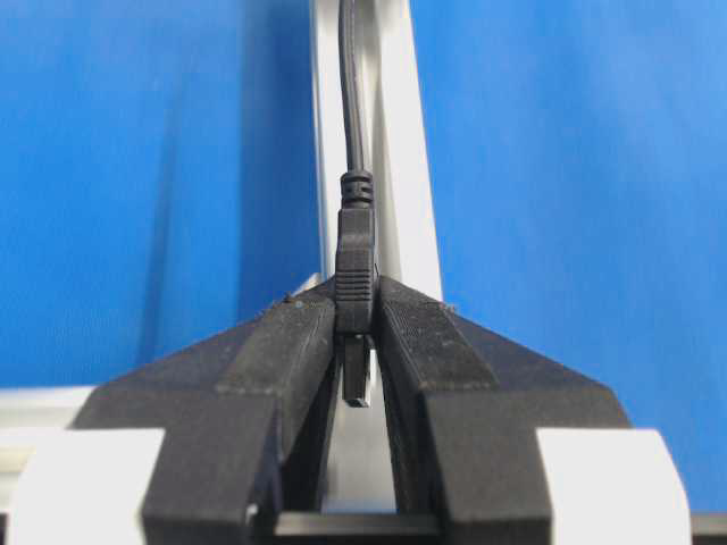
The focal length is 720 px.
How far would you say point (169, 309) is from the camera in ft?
0.65

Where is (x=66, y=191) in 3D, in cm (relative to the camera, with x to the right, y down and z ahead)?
(-8.2, -2.2, 20.9)

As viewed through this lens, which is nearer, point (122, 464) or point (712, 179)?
point (122, 464)

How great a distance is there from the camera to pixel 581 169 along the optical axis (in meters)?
0.23

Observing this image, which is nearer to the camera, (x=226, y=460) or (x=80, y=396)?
(x=226, y=460)

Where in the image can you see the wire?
[354, 256]

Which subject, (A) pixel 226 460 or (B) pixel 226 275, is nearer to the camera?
(A) pixel 226 460

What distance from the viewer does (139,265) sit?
0.20m

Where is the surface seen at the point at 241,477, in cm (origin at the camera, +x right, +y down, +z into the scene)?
(-1.0, 1.8, 6.3)

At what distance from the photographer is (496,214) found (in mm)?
224

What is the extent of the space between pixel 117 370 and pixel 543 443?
0.15 m

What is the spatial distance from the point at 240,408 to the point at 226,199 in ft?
0.49

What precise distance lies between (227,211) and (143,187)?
26 mm

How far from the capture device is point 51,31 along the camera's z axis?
9.09 inches

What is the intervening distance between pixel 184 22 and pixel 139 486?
0.21 meters

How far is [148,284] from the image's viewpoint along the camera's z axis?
0.20 metres

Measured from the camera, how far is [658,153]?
0.793 ft

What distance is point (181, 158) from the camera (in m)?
0.22
